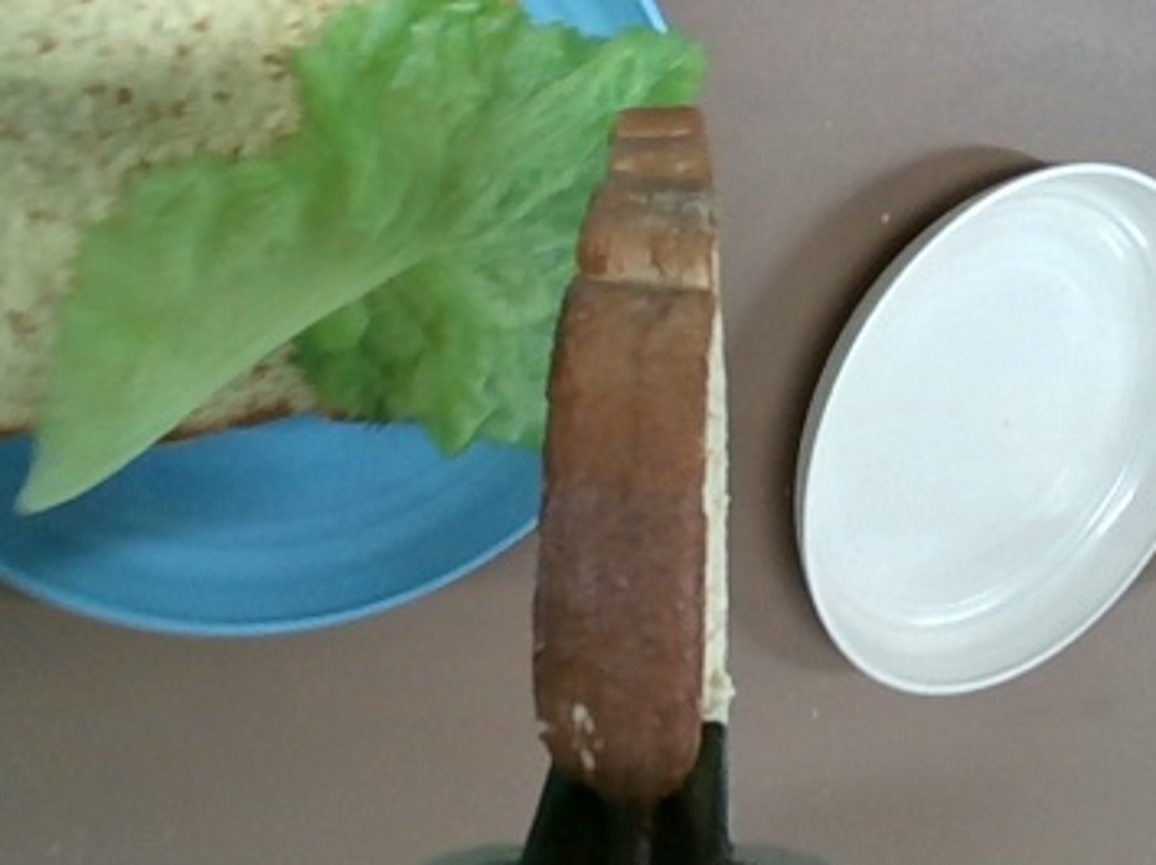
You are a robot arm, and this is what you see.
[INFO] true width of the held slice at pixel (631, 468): 0.6 inches
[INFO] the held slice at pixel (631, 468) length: 3.1 inches
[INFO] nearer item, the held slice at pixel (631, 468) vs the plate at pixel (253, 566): the held slice
